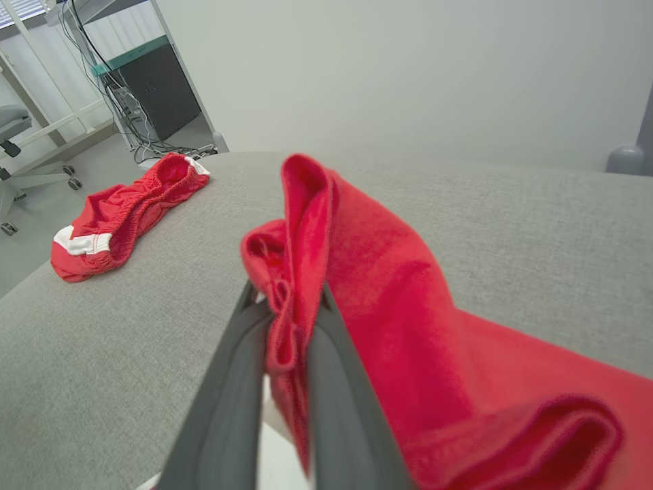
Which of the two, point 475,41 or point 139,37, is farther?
point 139,37

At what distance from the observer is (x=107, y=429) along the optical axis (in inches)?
7.63

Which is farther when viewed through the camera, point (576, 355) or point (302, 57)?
point (302, 57)

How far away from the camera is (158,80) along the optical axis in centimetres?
184.8

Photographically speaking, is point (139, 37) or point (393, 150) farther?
point (139, 37)

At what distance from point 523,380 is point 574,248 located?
0.110 meters

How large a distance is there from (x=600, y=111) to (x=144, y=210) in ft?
1.979

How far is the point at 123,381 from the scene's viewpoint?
0.709 ft

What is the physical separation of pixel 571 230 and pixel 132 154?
2.302 meters

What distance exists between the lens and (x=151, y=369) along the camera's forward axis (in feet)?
0.711

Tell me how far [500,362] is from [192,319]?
0.198 metres

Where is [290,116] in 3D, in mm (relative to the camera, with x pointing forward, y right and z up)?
(794, -88, 311)

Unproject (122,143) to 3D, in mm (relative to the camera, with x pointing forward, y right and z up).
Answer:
(2282, -1505, 751)

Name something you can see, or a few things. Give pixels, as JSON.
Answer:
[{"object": "red cloth", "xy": [386, 292]}]

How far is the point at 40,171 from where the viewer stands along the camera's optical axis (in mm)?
2133

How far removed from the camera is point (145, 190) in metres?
0.399

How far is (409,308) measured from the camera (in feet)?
0.422

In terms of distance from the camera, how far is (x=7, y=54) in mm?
2047
